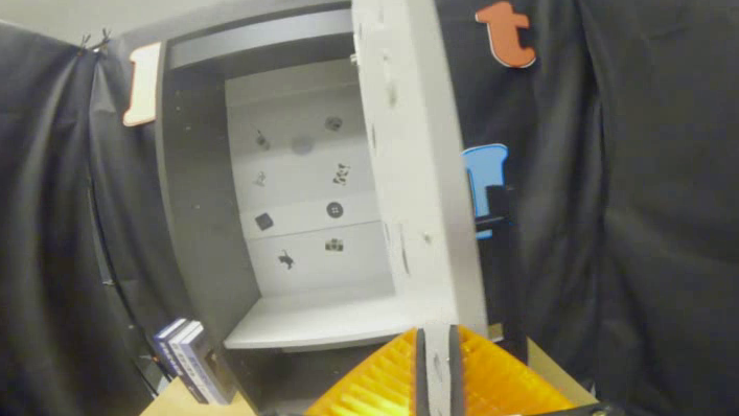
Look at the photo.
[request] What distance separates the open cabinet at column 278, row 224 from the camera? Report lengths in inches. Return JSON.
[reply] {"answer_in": 30.5}
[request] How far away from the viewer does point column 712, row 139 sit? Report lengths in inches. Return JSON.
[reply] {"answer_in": 20.2}
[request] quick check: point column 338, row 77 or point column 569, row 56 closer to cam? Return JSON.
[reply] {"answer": "point column 338, row 77"}
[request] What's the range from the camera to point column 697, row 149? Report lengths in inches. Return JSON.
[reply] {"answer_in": 22.4}
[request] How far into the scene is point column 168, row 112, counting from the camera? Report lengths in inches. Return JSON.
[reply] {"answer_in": 19.1}
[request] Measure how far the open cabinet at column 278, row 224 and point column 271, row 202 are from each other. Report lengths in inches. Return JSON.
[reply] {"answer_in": 2.4}
